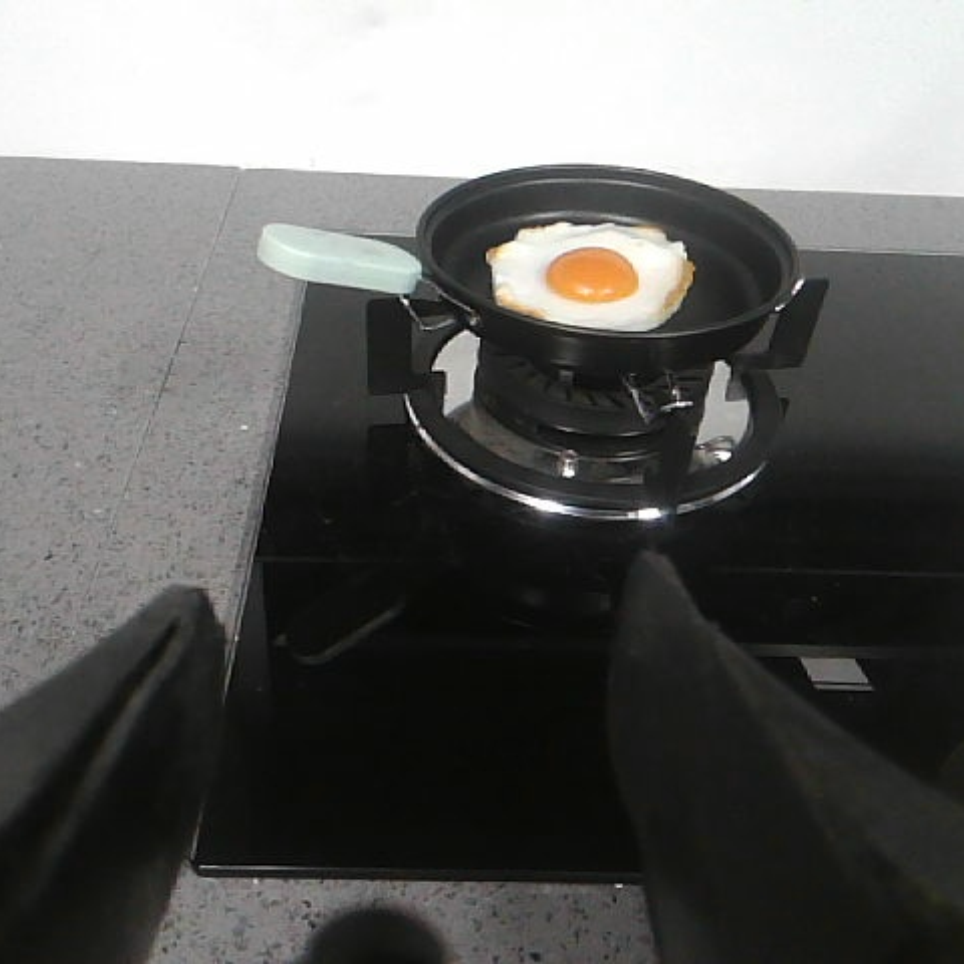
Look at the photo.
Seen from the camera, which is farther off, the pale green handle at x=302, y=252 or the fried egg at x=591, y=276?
The fried egg is deeper.
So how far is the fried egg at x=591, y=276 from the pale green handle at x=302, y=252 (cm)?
~14 cm
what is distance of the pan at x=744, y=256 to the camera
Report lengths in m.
Close to 0.45 m.
